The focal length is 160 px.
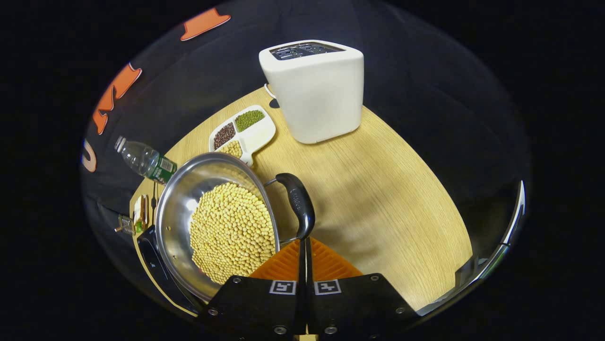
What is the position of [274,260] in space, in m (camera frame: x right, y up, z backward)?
(-0.022, -0.073, -0.094)

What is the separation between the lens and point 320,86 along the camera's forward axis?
0.434 ft

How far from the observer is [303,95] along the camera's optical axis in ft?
0.462

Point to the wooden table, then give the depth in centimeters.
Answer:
[378, 189], 17.9 centimeters

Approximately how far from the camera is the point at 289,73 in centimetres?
11.2

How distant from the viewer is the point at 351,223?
16.9 centimetres

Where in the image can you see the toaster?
(314,90)

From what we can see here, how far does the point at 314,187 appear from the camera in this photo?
20.3cm

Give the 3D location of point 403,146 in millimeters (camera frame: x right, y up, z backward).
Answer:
(157, 50, -196)

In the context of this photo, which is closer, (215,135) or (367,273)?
(367,273)

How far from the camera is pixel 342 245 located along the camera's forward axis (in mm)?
159

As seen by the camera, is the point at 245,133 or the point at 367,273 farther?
the point at 245,133

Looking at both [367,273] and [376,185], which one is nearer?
[367,273]

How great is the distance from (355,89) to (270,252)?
0.250 m

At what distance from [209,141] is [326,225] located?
1.048ft

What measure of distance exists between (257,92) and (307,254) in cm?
47.6

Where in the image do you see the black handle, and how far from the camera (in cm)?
(297, 203), 13.3 cm

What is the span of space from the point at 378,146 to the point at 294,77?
16.3 cm

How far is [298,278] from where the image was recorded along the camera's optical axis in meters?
0.072

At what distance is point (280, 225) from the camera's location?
190 millimetres
